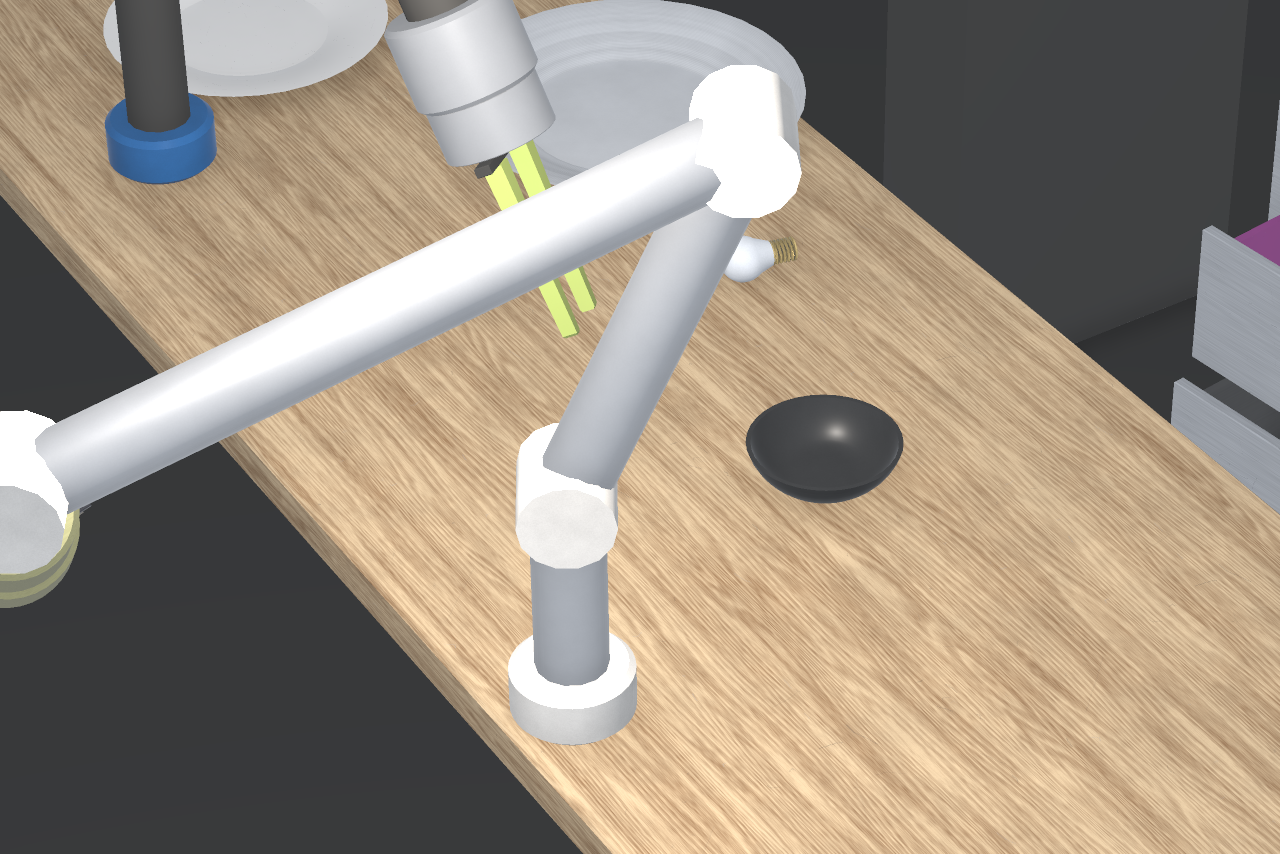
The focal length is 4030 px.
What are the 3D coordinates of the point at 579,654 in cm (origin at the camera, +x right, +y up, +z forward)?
(-3.4, -12.9, 227.9)

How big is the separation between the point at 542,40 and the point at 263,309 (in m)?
0.354

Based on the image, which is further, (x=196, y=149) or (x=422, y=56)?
(x=196, y=149)

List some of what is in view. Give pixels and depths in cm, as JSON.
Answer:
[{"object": "bowl", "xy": [824, 447], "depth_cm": 251.6}]

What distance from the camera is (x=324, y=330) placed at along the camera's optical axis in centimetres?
202.1

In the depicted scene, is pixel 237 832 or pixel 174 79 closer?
pixel 174 79

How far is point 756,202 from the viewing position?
2.083 metres

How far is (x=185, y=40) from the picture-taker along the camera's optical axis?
2911 millimetres

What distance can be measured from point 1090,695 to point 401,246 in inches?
24.70

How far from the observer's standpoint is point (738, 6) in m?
4.706

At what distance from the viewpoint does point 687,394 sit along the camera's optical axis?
2570 mm

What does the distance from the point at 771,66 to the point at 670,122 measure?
0.088m

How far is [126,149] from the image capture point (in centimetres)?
275.5

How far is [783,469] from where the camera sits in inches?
98.41

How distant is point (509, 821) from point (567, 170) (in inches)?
39.19

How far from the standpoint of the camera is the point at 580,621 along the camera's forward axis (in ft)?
7.431

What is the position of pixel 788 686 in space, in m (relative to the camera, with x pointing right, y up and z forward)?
(0.086, -0.151, 2.343)

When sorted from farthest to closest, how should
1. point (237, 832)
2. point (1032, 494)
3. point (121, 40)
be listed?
point (237, 832) > point (121, 40) > point (1032, 494)
